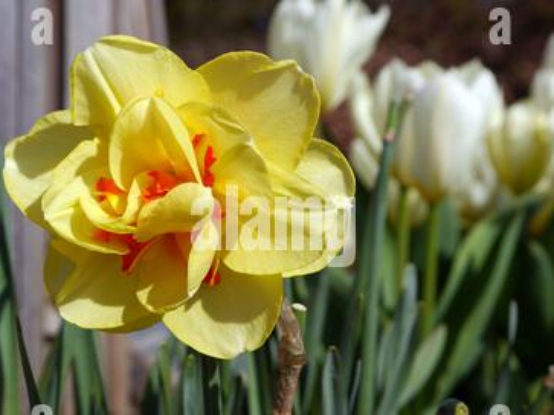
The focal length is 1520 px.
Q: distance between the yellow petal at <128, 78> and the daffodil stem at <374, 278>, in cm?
18.7 cm
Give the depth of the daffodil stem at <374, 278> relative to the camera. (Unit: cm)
54.3 cm
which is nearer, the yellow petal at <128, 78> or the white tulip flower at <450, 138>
the yellow petal
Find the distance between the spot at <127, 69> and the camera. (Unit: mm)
379 mm
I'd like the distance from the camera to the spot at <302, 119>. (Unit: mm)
371 mm
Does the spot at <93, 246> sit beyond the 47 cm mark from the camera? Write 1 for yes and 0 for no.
0
